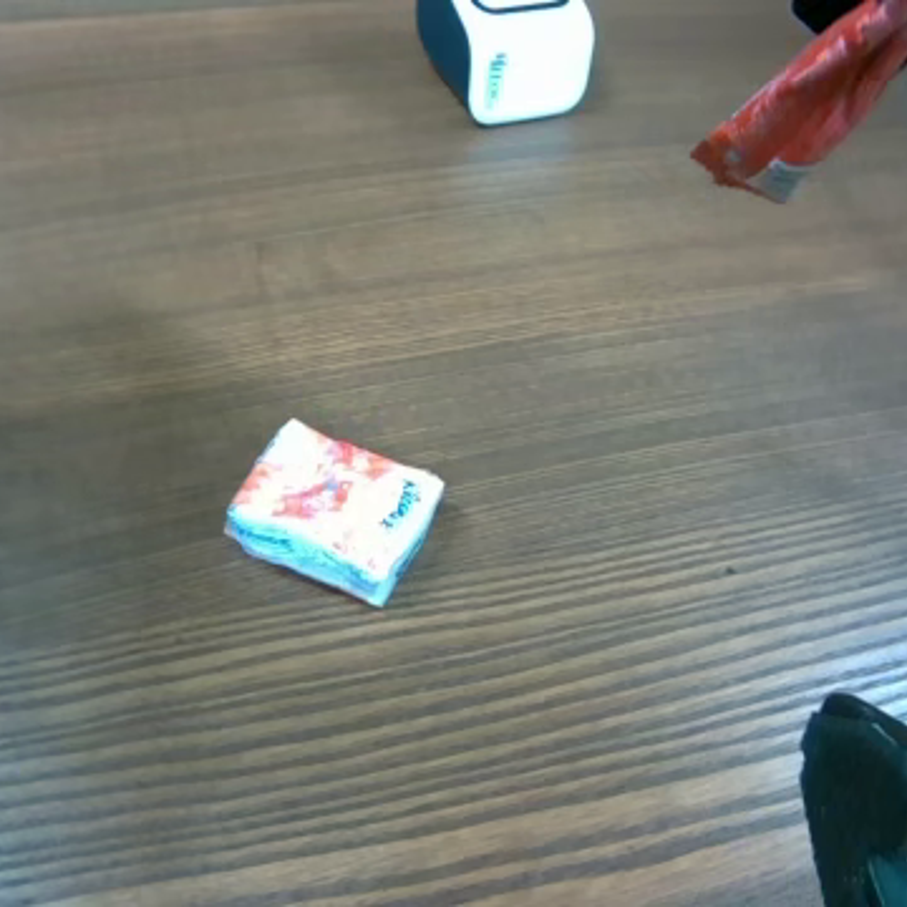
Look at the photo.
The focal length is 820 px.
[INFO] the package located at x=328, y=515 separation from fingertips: 218mm
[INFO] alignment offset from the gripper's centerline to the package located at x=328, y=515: 21mm left, 85mm down
